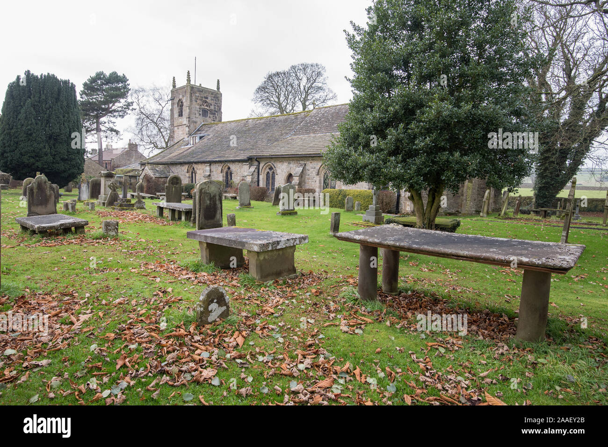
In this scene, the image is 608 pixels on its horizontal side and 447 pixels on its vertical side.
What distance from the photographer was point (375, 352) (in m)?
3.94

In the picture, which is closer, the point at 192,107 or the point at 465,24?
the point at 465,24

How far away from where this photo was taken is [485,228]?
1402 cm

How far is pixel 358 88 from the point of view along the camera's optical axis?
382 inches

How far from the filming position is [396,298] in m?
5.79

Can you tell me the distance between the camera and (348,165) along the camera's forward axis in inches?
375

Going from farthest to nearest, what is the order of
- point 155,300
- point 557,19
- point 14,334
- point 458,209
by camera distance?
point 458,209, point 557,19, point 155,300, point 14,334

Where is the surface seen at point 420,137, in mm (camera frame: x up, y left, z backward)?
(2191, -2971, -8219)

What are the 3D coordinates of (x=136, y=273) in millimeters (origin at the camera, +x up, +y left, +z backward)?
(-975, 3236, -6230)

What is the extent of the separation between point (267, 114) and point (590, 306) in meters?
39.3

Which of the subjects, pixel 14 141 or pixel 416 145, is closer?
pixel 416 145

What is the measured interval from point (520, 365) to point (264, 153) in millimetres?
24808

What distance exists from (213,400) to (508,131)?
29.5ft

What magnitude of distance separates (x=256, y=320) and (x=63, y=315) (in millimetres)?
2566

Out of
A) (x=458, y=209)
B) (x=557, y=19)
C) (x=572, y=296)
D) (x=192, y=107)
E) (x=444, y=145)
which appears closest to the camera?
(x=572, y=296)

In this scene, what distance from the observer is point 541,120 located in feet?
30.4

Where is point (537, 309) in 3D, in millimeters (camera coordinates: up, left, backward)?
(-1082, -2937, -4059)

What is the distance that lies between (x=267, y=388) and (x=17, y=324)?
330cm

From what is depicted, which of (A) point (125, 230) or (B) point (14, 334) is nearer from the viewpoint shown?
(B) point (14, 334)

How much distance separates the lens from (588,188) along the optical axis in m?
60.8

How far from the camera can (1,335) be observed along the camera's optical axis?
3.76 meters

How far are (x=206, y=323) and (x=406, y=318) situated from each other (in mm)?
2956

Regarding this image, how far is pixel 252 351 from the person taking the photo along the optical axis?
3838 millimetres
